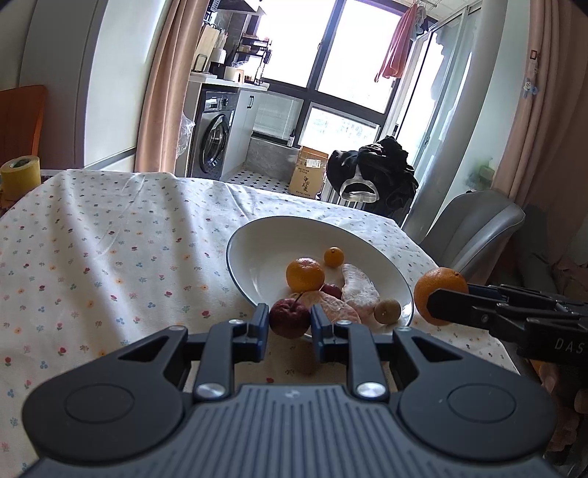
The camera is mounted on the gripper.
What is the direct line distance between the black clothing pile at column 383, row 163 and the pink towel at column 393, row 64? 111.8 cm.
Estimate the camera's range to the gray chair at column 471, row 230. 98.2 cm.
